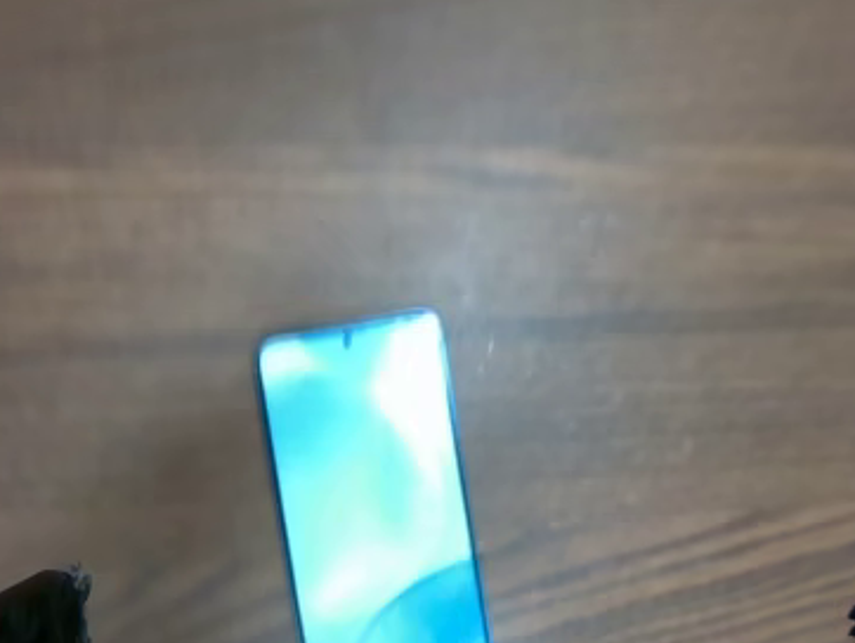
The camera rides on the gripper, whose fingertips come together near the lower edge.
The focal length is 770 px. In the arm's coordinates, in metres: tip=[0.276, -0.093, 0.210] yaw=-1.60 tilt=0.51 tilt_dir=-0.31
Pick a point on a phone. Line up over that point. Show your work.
Phone: pixel (357, 405)
Spot straight below the gripper: (370, 448)
Gap right in the picture: about -0.004 m
Gap up in the picture: about 0.017 m
Picture right, in the arm's axes = (cos(yaw), sin(yaw)) = (cos(-1.60), sin(-1.60)) = (-0.029, -1.000)
Picture up, in the arm's axes = (-sin(yaw), cos(yaw)) = (1.000, -0.029)
Move = gap right * picture right + gap up * picture up = -0.004 * (-0.029, -1.000) + 0.017 * (1.000, -0.029) = (0.017, 0.004) m
Goal = tip + move = (0.276, -0.093) + (0.017, 0.004) = (0.293, -0.089) m
Distance to move = sqrt(0.017^2 + 0.004^2) = 0.017 m
Lined up before moving (within 0.02 m)? 0.017 < 0.02, so yes
